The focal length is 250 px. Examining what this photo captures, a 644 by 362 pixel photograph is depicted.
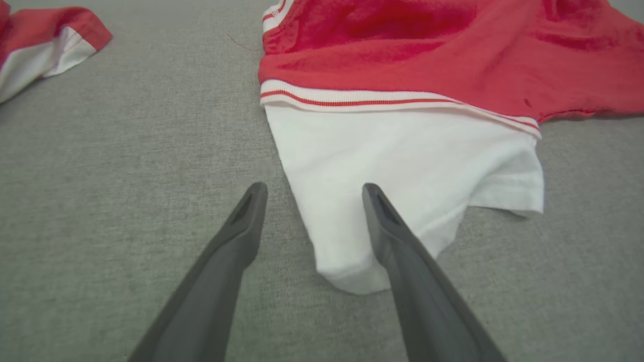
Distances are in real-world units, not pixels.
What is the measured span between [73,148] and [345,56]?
169 mm

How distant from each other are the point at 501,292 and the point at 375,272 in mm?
57

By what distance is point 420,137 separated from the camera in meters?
0.137

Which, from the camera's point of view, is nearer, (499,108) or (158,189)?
(158,189)

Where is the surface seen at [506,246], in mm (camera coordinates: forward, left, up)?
(116, -87, -31)

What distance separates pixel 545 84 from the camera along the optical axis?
0.187 metres

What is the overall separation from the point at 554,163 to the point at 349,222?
5.27 inches

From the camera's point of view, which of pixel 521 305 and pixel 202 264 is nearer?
pixel 202 264

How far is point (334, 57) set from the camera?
16.5 cm

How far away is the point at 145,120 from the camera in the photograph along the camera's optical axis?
0.143 m

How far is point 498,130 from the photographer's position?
134 millimetres

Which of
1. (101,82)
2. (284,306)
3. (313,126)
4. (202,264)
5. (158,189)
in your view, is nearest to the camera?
(202,264)

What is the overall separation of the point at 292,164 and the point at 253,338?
0.076 metres

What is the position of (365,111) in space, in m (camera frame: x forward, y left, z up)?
(0.145, -0.025, 0.041)

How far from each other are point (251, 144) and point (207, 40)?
128 mm

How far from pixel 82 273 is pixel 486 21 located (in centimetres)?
29.6

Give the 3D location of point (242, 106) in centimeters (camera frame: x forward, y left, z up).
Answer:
(15.3, 4.9, 4.6)

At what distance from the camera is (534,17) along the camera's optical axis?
238 millimetres

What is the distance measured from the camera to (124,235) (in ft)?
0.354

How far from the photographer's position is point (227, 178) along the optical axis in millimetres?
125

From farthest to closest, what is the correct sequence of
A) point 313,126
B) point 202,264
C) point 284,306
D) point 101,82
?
point 101,82
point 313,126
point 284,306
point 202,264

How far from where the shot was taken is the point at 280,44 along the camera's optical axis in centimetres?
17.5

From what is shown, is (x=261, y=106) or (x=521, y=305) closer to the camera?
(x=521, y=305)
